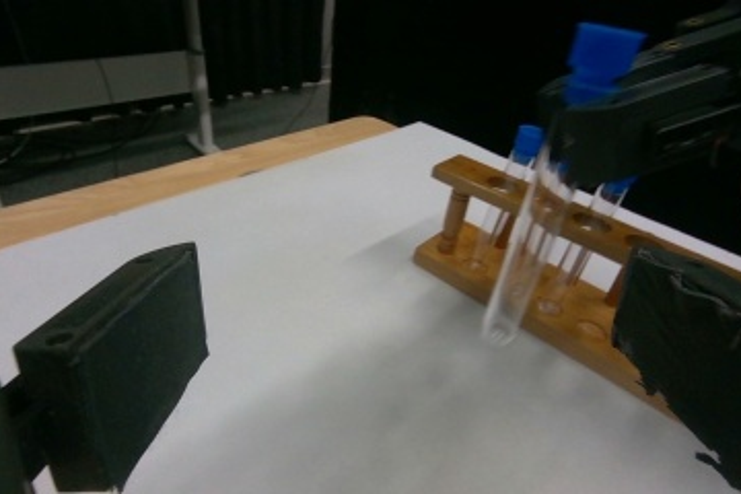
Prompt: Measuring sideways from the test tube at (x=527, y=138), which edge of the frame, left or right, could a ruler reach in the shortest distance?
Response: right

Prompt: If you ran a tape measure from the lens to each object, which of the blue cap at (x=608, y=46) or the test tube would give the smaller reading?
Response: the blue cap

